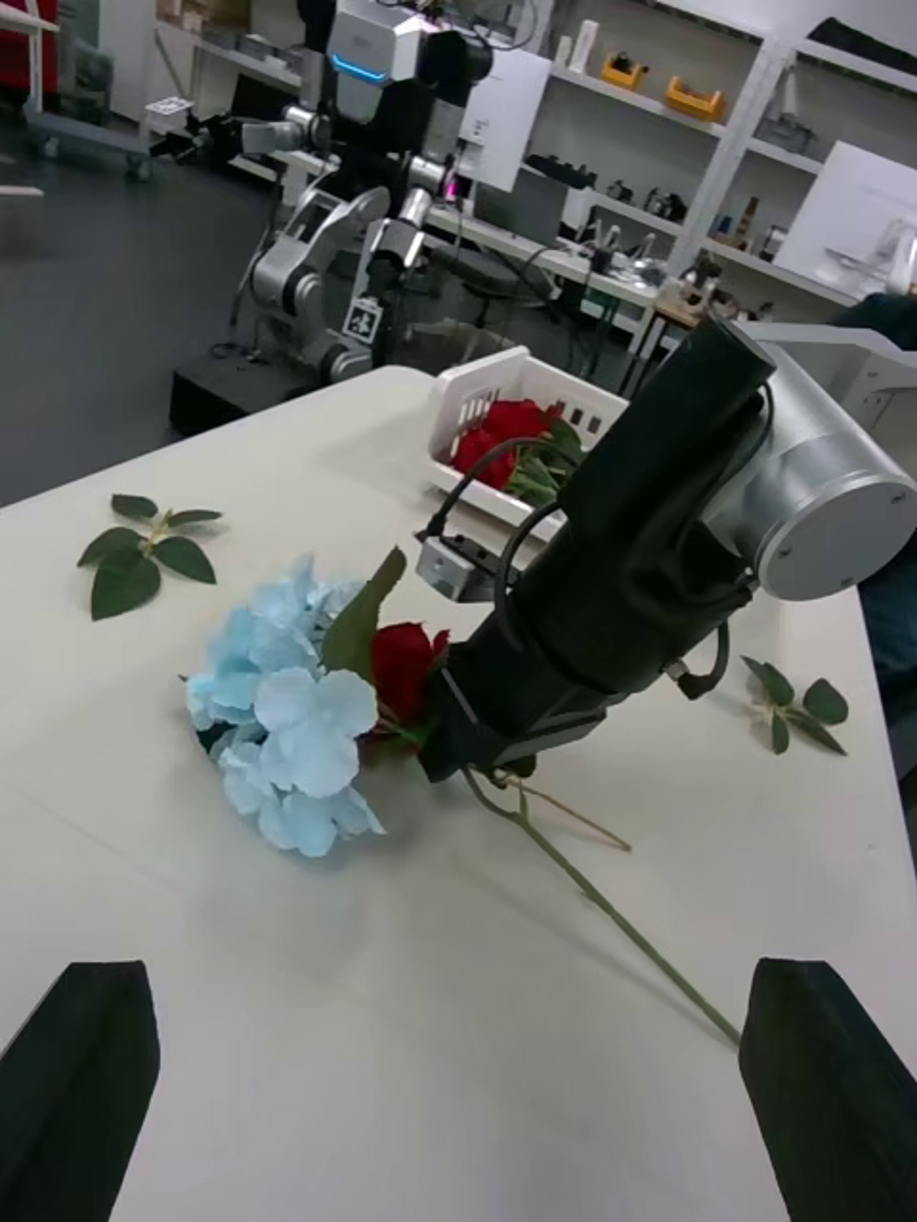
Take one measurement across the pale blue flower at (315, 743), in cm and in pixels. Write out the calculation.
Actual size ~ 5.7 cm
Edges: (315, 678), (315, 797)
Size in the image = 797 - 678 = 119 px
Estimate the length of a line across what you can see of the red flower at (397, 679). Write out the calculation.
Actual size ~ 5.9 cm
Edges: (385, 716), (416, 623)
Size in the image = sqrt((416 - 385)**2 + (716 - 623)**2) = 98 px
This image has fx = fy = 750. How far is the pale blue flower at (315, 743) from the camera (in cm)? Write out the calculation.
Depth = focal length * actual size / size in the image = 750 * 5.7 / 119 = 35.9 cm
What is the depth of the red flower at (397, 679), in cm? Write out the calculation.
Depth = focal length * actual size / size in the image = 750 * 5.9 / 98 = 45.2 cm
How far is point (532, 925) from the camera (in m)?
0.413
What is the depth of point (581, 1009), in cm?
38.1
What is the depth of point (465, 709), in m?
0.378
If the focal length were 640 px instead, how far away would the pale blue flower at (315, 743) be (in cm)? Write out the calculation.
Depth = focal length * actual size / size in the image = 640 * 5.7 / 119 = 30.7 cm
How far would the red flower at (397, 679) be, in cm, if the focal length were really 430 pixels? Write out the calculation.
Depth = focal length * actual size / size in the image = 430 * 5.9 / 98 = 25.9 cm
